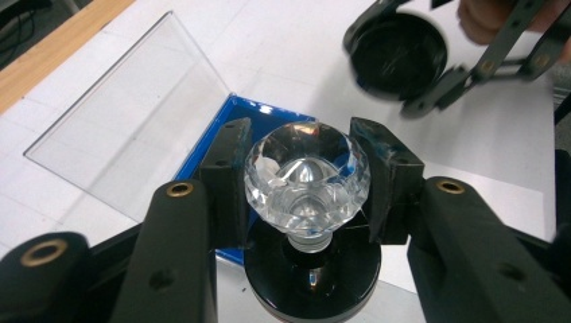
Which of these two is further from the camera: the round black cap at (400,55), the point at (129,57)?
The point at (129,57) is deeper.
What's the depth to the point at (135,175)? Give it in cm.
Approximately 25.0 centimetres.
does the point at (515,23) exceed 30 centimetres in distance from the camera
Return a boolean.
False
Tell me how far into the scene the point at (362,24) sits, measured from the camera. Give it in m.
Somewhere near 0.172 metres.
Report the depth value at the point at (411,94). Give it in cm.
The camera is 16.0 centimetres from the point at (411,94).
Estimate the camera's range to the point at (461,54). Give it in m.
I'd say 0.302 metres.
